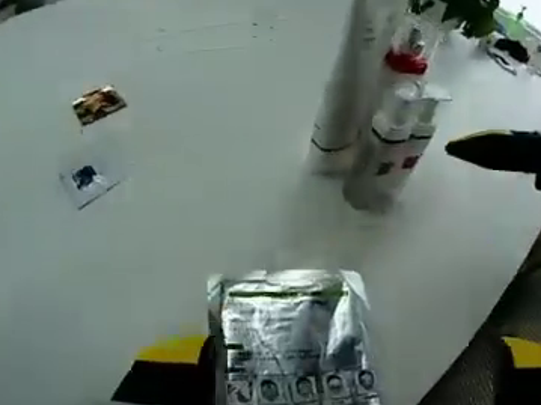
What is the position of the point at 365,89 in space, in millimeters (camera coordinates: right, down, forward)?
(76, -96, 248)

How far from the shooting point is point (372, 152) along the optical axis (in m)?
0.24

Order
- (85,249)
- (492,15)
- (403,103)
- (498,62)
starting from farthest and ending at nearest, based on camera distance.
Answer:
(498,62) → (492,15) → (85,249) → (403,103)

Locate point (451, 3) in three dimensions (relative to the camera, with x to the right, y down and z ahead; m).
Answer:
(0.480, -0.589, 0.679)

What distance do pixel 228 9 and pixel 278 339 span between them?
686 mm

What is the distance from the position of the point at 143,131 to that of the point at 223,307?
0.21 metres

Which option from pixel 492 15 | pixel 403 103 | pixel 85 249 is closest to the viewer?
pixel 403 103

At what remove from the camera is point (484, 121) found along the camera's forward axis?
0.47 meters

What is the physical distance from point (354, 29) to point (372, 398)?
0.26 m

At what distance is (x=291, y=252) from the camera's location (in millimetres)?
254

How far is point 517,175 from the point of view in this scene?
0.37m

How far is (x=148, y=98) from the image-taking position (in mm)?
369

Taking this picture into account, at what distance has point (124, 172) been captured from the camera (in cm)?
28.8

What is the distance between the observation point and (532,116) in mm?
569

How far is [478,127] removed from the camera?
451 mm

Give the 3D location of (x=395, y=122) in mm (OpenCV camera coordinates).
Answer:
(92, -61, 221)

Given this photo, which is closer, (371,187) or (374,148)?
(374,148)

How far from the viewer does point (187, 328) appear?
0.20 metres

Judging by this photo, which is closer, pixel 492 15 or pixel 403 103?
pixel 403 103

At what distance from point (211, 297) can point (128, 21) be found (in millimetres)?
604

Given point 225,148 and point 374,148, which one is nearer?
point 374,148

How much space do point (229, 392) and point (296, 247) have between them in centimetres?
12.6

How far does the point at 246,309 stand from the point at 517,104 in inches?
31.59
